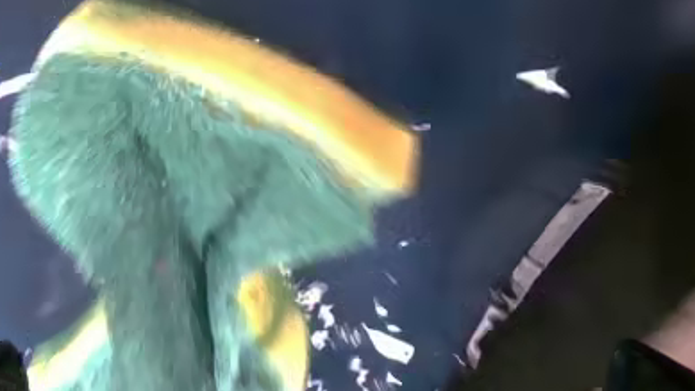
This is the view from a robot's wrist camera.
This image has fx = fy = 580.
The z-distance from the camera to the point at (626, 245) is one hundred thirty-nine millimetres.
In this image, the depth of the blue tray near (460, 6) is roughly one hundred seventeen millimetres.
Straight-line distance, the blue tray near (460, 6) to the point at (192, 145): sixty-one millimetres.
The vector from the point at (358, 4) to the point at (79, 186) has a length of sixty-eight millimetres.
The picture puts the point at (563, 277) at a depth of one hundred fifty millimetres.
Of the point at (402, 40) and the point at (465, 263), the one sitting further away is the point at (465, 263).
From where the picture was taken, the point at (79, 186) is about one hundred seventeen millimetres away.
The point at (192, 145) lies at roughly one hundred fifteen millimetres from the camera.
